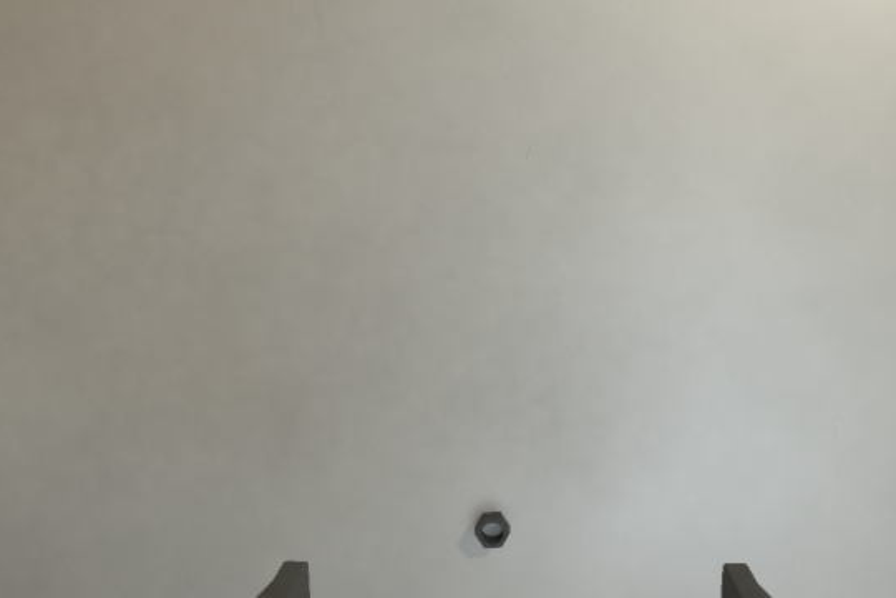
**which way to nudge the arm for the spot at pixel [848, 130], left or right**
Right.

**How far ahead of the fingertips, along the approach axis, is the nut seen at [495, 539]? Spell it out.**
Fifty-four millimetres.

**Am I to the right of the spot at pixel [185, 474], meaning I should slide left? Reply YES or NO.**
YES.

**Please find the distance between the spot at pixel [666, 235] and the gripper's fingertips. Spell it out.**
One hundred ten millimetres.

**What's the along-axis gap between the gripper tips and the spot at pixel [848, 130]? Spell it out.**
Sixty-three millimetres.

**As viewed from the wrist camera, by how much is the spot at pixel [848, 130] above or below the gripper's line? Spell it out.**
One hundred eleven millimetres up.

